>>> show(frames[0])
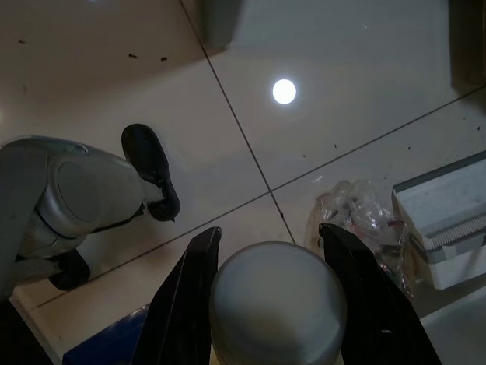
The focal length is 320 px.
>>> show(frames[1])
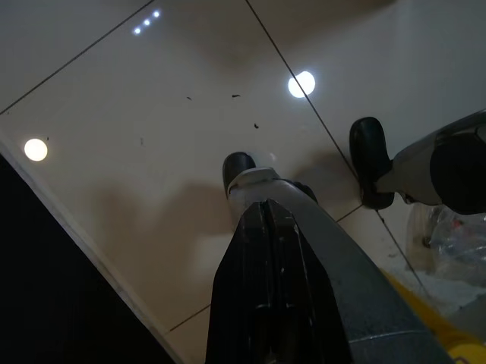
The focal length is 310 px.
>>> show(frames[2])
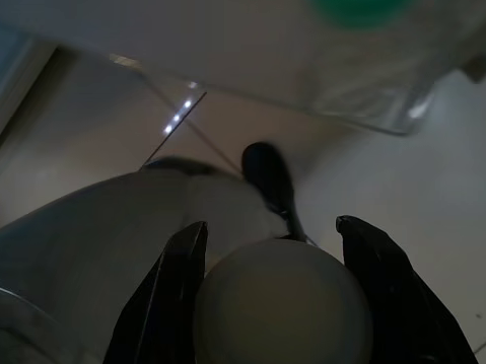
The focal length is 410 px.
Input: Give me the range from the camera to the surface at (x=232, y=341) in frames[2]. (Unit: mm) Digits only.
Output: 76
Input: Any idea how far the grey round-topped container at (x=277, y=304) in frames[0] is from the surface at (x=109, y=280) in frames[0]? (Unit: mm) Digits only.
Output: 610
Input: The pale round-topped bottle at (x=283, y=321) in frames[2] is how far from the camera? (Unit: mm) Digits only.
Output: 78
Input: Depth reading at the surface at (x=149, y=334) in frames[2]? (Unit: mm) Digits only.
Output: 69
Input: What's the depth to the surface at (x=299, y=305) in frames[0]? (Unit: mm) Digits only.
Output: 77
